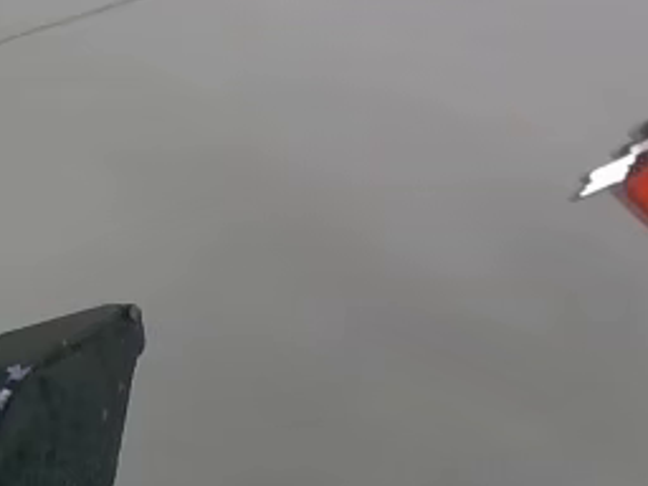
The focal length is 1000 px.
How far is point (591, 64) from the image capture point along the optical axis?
0.886 ft

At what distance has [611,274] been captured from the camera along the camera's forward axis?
0.714 feet

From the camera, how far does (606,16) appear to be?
28.7 centimetres

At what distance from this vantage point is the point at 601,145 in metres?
0.247

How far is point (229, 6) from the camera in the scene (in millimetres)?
275

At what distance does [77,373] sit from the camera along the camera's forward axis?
86 mm

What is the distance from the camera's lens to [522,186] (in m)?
0.235
